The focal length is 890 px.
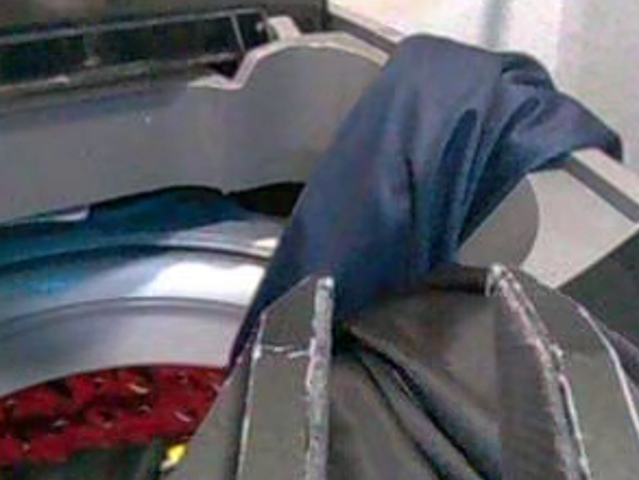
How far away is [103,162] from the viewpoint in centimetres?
50.8

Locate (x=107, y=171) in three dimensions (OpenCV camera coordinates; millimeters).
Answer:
(-124, -41, 513)

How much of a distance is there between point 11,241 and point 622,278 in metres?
0.360

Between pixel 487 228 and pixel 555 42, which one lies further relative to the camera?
pixel 555 42

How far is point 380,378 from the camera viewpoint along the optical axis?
243mm

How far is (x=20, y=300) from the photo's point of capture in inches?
21.53

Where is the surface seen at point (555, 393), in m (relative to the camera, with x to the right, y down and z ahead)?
(0.022, 0.014, 0.084)

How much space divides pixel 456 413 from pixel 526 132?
20.2cm

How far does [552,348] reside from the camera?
0.293 feet

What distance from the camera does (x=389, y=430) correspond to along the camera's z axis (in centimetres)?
22.8

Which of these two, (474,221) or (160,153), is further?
(160,153)

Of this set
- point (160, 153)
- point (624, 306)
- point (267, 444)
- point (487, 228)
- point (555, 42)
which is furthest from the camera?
point (555, 42)

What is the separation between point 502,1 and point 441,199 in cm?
45.0

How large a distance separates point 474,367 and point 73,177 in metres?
0.326

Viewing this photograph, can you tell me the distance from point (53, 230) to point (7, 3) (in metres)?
0.140

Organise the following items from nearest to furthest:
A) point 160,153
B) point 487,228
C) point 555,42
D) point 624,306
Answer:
point 624,306 → point 487,228 → point 160,153 → point 555,42

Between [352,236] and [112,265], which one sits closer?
[352,236]

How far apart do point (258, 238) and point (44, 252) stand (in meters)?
0.134

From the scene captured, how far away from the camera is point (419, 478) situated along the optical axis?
217 mm

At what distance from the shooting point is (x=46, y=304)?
553 mm

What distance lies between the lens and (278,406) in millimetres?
83

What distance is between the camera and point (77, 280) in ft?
1.821

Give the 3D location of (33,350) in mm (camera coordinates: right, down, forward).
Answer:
(-185, 71, 568)
